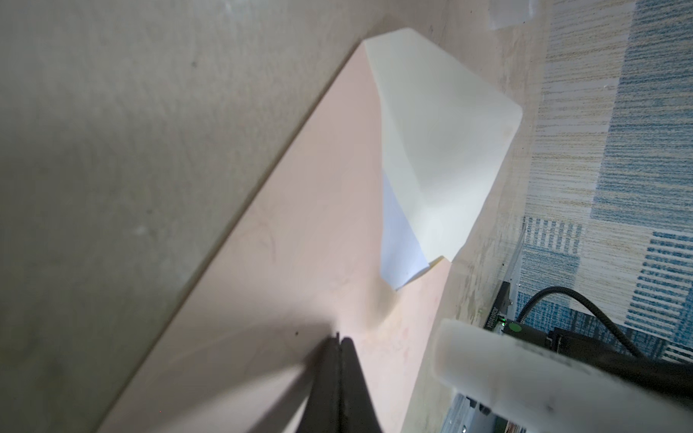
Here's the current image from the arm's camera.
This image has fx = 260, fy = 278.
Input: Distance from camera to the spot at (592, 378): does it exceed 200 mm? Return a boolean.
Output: False
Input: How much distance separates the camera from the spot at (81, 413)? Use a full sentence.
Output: From the lens, the spot at (81, 413) is about 46 mm away.
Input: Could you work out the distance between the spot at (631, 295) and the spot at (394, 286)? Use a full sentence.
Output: The distance from the spot at (631, 295) to the spot at (394, 286) is 681 mm.
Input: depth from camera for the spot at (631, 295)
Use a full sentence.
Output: The depth at the spot at (631, 295) is 531 mm.
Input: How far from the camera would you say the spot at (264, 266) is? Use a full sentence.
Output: The range from the camera to the spot at (264, 266) is 70 mm.
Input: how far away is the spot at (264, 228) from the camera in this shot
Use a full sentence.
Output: In this image, the depth of the spot at (264, 228) is roughly 68 mm.
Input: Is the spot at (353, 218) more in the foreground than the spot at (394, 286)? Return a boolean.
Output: True
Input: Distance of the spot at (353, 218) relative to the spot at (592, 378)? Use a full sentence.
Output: distance from the spot at (592, 378) to the spot at (353, 218) is roughly 87 mm
